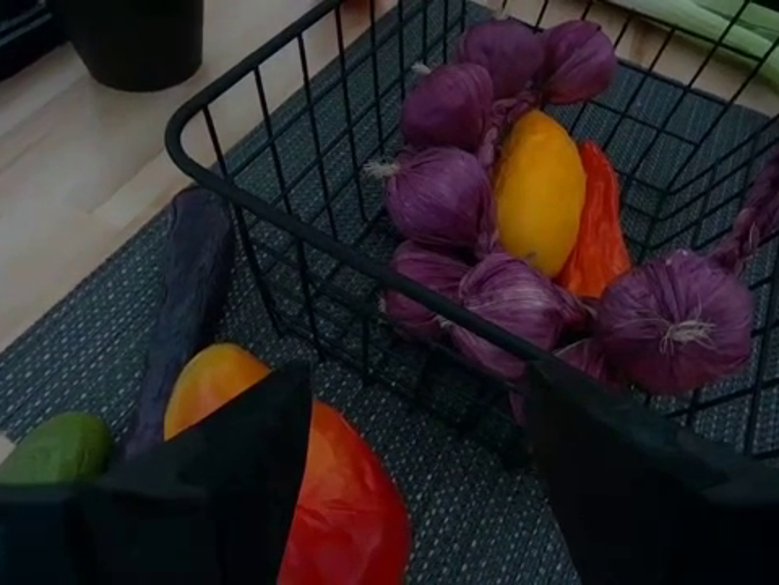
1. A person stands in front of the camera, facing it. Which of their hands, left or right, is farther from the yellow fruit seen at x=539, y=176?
Right.
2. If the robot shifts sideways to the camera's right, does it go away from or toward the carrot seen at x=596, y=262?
Toward.
